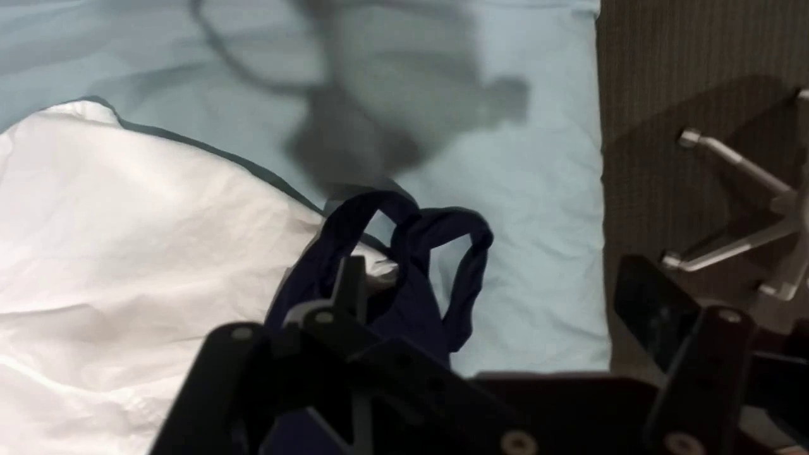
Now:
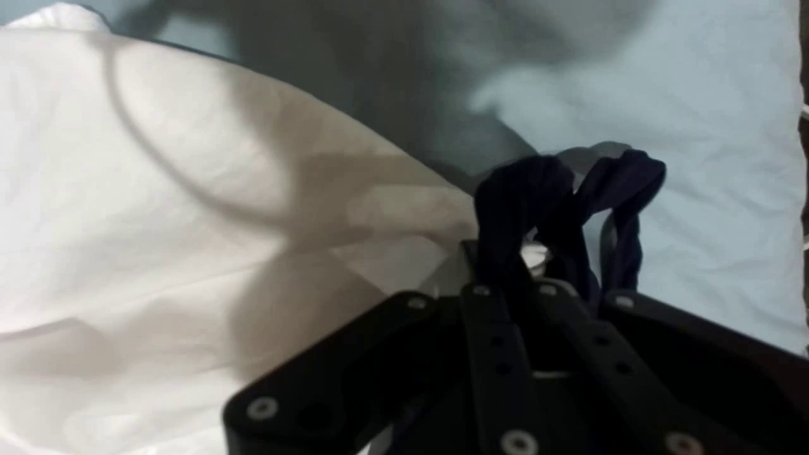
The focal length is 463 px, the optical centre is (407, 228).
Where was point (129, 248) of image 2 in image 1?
[124, 261]
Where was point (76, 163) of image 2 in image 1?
[91, 205]
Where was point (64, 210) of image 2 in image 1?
[81, 234]
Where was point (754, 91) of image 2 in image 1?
[554, 179]
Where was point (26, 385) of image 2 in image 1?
[57, 344]
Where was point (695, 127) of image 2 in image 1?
[512, 201]
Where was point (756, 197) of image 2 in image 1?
[557, 248]
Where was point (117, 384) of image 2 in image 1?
[114, 347]
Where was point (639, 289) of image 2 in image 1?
[473, 304]
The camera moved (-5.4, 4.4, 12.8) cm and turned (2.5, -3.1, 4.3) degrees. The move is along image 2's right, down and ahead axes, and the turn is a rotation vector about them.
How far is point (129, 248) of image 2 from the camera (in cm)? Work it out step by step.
Same point in image 1: (124, 261)
Lens distortion: small
Corrected for the turn = (124, 261) rotated by (-2.5, 3.1, -4.3) degrees = (160, 300)
Disparity in y = 300 − 248 = 52 px
Pixels from centre = 300 − 228 = 72 px
Depth = (focal length × move down − pixels from centre × move ahead) ÷ disparity = (463 × 4.4 − 72 × 12.8) ÷ 52 = (2037.2 − 921.6) ÷ 52 = 1115.6 ÷ 52 = 21.5 cm
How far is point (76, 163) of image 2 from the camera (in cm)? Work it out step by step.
Same point in image 1: (91, 205)
Lens distortion: small
Corrected for the turn = (91, 205) rotated by (-2.5, 3.1, -4.3) degrees = (126, 248)
Disparity in y = 248 − 163 = 85 px
Pixels from centre = 248 − 228 = 20 px
Depth = (focal length × move down − pixels from centre × move ahead) ÷ disparity = (463 × 4.4 − 20 × 12.8) ÷ 85 = (2037.2 − 256) ÷ 85 = 1781.2 ÷ 85 = 21.0 cm
